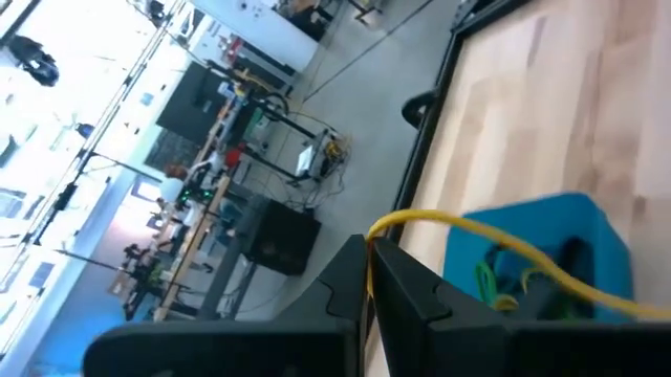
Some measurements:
estimated 3D distance, the point at [458, 156] to the point at [407, 192]: 0.1 m
d(the point at [229, 234], the point at [178, 190]): 0.6 m
the point at [407, 192] observed depth: 0.5 m
distance camera to the point at [424, 84]: 2.5 m
deeper of the point at [99, 42] and the point at [463, 311]: The point at [99, 42]
the point at [229, 234] distance from lens: 3.0 m
the point at [458, 156] depth estimate: 0.5 m
